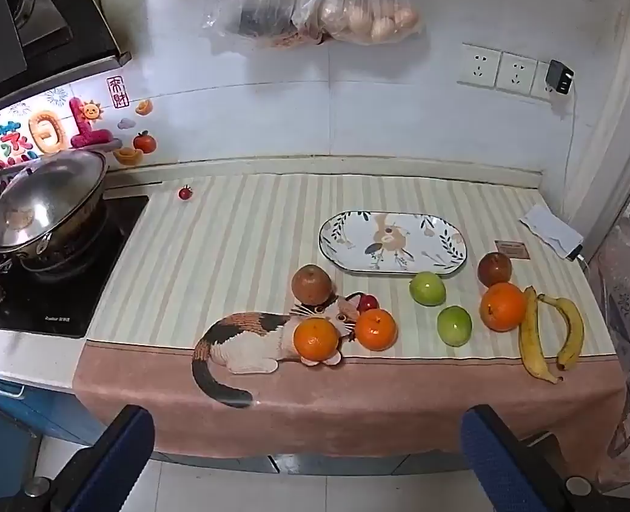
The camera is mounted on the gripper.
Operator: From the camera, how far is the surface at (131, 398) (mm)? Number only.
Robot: 506
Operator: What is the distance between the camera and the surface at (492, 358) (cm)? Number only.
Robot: 53.1
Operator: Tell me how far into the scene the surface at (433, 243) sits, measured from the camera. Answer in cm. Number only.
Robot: 69.8
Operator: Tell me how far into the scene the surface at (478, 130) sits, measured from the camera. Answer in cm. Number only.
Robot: 77.1
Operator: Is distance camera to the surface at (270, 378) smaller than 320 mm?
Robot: no
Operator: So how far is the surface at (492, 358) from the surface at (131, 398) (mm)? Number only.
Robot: 581
